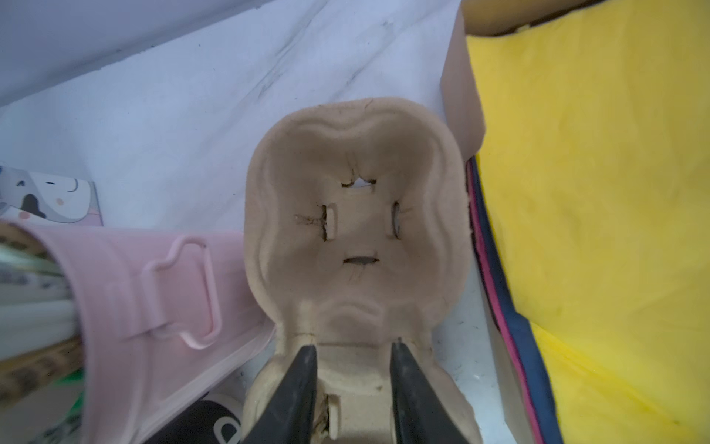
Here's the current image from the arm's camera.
In this image, the depth of the point at (591, 22) is roughly 11.8 cm.
Of the point at (466, 371) and the point at (595, 59), the one farther from the camera is the point at (466, 371).
Of the point at (514, 191) and the point at (80, 390), the lower depth value goes to the point at (80, 390).
The point at (530, 17) appears at a camera distance of 12.2 cm.
The point at (353, 71) lies at roughly 18.4 cm from the camera.
A straight line from the point at (514, 191) to the point at (595, 59) would be 6.8 cm long.
Straight-line distance, the point at (591, 22) to the point at (80, 390): 23.5 cm.
